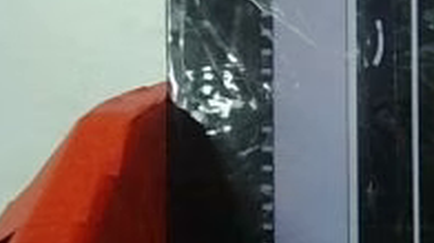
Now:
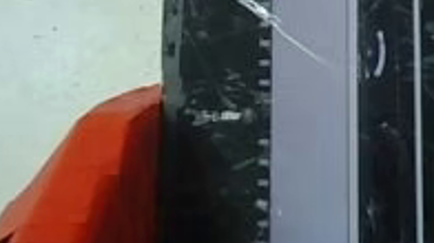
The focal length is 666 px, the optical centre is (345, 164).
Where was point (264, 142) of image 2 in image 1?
moved
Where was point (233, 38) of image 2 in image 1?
moved
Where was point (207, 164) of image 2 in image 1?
moved
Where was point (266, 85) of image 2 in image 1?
moved
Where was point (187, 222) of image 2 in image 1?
moved
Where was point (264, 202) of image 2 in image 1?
moved
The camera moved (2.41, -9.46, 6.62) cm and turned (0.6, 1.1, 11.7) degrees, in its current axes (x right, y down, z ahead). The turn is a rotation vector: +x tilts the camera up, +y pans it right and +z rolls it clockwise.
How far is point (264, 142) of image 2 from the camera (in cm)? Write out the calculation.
Match in image 1: it moved, so can't triangulate
Depth: about 10.8 cm
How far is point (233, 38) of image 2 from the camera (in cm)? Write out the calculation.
Match in image 1: it moved, so can't triangulate
Depth: about 11.1 cm
